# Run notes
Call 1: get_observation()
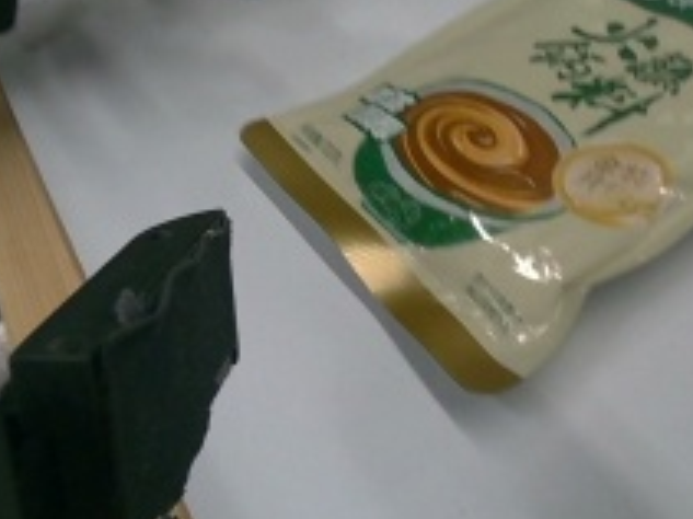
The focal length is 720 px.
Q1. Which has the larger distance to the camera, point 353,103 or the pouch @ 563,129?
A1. Looks like point 353,103.

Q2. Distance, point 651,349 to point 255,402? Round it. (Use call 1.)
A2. Around 4 inches, point to point.

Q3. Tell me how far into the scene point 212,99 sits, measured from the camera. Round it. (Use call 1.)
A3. The camera is 11 inches from point 212,99.

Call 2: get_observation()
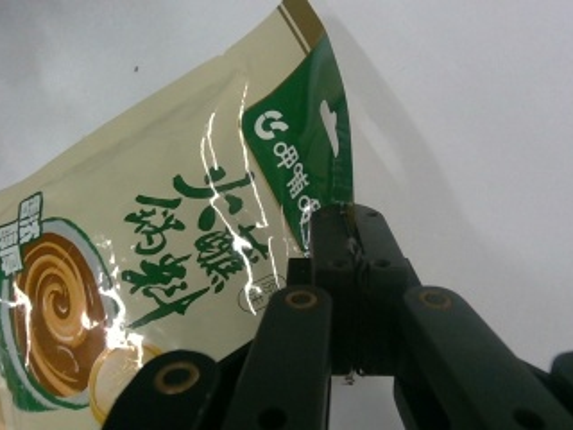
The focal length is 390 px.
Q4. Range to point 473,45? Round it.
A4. It's about 6 inches away.

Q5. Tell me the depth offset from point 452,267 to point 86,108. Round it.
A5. By about 2 inches.

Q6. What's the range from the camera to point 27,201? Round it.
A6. It's roughly 6 inches from the lens.

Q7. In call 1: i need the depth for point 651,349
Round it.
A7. The camera is 6 inches from point 651,349.

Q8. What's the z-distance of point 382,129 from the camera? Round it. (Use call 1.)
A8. I'd say 8 inches.

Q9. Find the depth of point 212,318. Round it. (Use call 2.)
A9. I'd estimate 5 inches.

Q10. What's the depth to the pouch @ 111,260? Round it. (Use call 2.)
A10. It's 6 inches away.

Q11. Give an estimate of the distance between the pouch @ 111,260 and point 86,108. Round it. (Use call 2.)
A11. roughly 3 inches

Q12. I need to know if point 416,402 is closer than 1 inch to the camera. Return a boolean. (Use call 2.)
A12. false

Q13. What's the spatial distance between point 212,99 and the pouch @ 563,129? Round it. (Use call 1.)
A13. Roughly 5 inches.

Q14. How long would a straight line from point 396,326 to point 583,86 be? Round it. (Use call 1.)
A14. Estimated: 4 inches.

